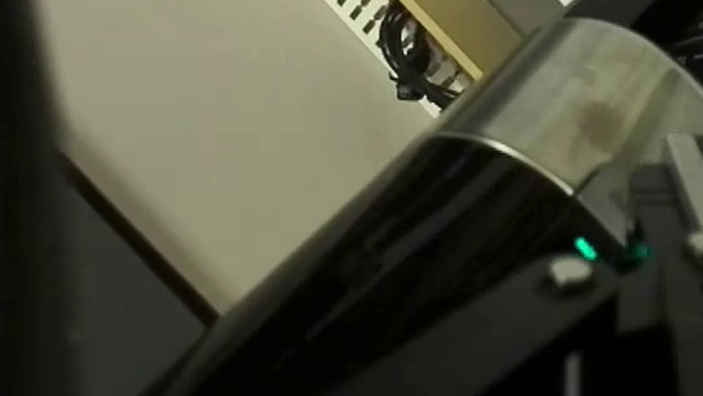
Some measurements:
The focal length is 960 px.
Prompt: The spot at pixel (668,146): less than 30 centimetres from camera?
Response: yep

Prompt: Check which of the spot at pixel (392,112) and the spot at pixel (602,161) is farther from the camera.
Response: the spot at pixel (392,112)

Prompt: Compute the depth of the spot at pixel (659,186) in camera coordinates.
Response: 15.2 centimetres

